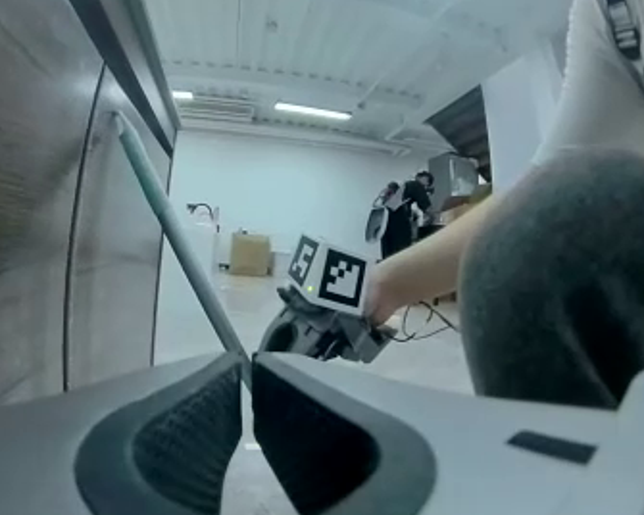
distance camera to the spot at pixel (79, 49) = 133 mm
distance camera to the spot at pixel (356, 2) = 2077 mm
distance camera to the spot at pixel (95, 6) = 130 mm
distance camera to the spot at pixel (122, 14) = 171 mm
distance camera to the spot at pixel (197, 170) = 4385 mm
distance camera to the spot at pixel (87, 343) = 232 mm
